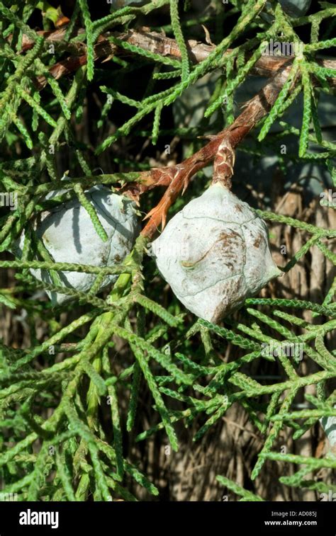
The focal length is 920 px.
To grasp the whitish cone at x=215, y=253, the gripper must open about 22 mm.
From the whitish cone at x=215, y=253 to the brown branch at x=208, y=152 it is 23 mm.
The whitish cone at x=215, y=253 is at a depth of 146 mm.
